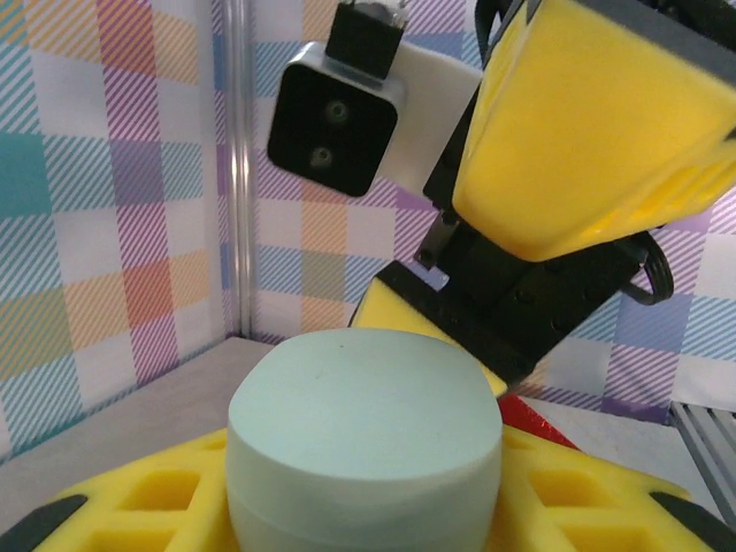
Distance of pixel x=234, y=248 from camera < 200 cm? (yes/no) Yes.
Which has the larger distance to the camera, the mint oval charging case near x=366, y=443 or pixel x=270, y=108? Pixel x=270, y=108.
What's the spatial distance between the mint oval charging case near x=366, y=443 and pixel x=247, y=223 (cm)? 82.3 cm.
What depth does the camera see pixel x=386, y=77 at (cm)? 14.9 cm.
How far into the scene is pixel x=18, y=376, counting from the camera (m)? 0.507 m.
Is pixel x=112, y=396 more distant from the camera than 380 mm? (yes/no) Yes.
